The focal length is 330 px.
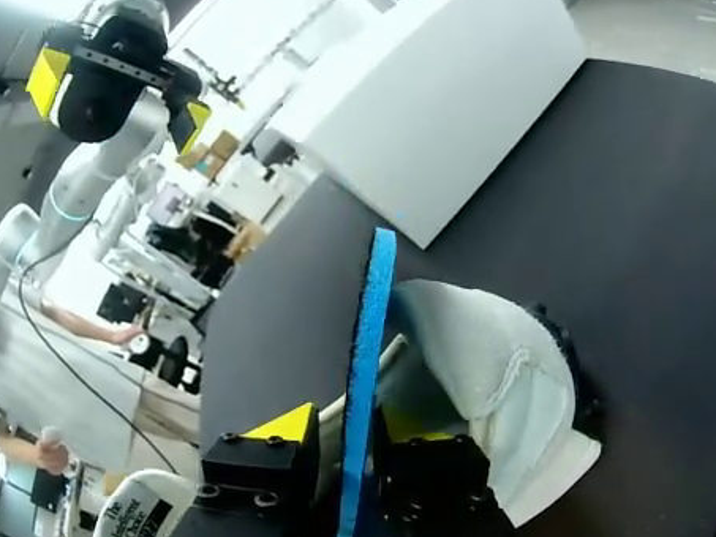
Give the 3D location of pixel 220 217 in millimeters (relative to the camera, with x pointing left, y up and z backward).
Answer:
(1806, 696, -4133)

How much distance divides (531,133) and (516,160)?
0.038 m

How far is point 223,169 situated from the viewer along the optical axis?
380.6cm

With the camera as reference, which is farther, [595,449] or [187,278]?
[187,278]

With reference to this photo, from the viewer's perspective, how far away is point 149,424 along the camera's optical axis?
738 mm

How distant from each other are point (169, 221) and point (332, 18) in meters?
3.341

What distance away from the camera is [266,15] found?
3.253 metres

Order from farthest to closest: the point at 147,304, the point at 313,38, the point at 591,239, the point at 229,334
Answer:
the point at 313,38, the point at 147,304, the point at 229,334, the point at 591,239

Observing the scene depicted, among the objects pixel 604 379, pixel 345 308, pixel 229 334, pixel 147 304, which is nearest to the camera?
pixel 604 379

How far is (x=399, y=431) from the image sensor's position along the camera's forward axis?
90 mm

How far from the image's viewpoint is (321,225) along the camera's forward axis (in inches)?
19.08

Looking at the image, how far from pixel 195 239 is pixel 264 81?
6.935 ft

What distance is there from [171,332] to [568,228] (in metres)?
2.635

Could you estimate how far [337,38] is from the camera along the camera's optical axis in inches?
134.75

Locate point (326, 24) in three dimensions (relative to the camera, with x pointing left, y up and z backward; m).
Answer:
(0.359, 3.000, -3.296)

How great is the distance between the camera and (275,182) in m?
3.534

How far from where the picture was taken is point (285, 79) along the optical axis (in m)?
3.367

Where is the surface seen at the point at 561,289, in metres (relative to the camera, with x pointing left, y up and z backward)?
(-0.126, -0.011, -0.179)

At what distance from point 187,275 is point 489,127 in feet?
7.056

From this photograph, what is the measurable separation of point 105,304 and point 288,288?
4832mm

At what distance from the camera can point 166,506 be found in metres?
0.093

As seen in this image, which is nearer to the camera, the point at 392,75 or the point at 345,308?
the point at 392,75

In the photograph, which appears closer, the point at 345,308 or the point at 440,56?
the point at 440,56
